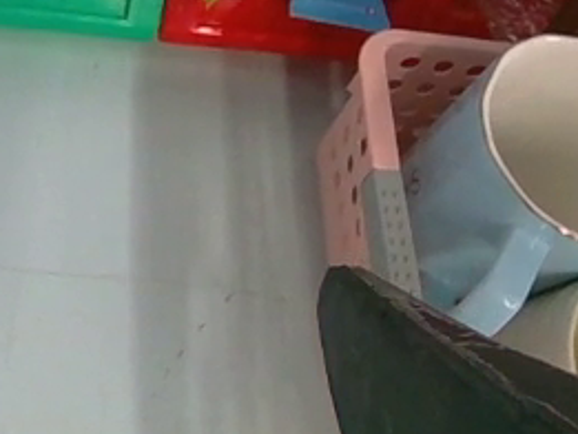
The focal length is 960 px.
Operator: Verify: the spot at pixel (x=280, y=262) has smaller depth from the camera than the spot at pixel (x=452, y=364). Return a boolean.
Robot: false
Operator: From where this photo was taken, how far away is the spot at pixel (x=138, y=120)? Use mm. Roughly is fine. Just the number.
Robot: 441
Operator: Depth reading at the spot at pixel (x=142, y=249)? Use mm. Roughly is fine. Just the number.
Robot: 413
Operator: What's the depth to the spot at pixel (x=85, y=231)? Use mm. Roughly is fine. Just the number.
Robot: 407
Operator: What distance is the spot at pixel (x=191, y=362) from the camera at? Use mm. Roughly is fine. Just the number.
Robot: 400
